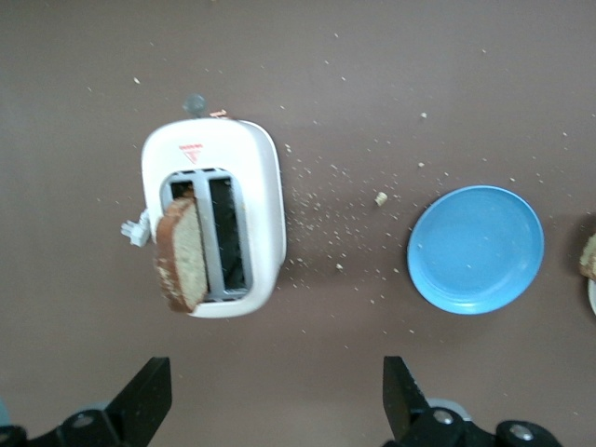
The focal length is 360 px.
Next: the spot at (209,357) or the slice at pixel (182,251), which is closer to the camera?
slice at pixel (182,251)
Which one's nearer, the spot at (311,128) or the spot at (244,199)?
spot at (244,199)
Quick one: depth of the spot at (24,29) (centimeters)? A rough figure will do. Number only.
50
I'd like the distance from the camera to the spot at (439,399). (Unit: centimeters) A rough figure will do. Number only.
61
the spot at (170,304) vs the spot at (427,144), which is further away
spot at (427,144)
How far would I have to move to get from the spot at (244,199) to the slice at pixel (182,251) in a straight line (centimeters)? A rough figure will do. Number only.
8
What's the 3D distance the spot at (311,128) to the spot at (170,304) (centimeters)? A rough figure will do. Number only.
31
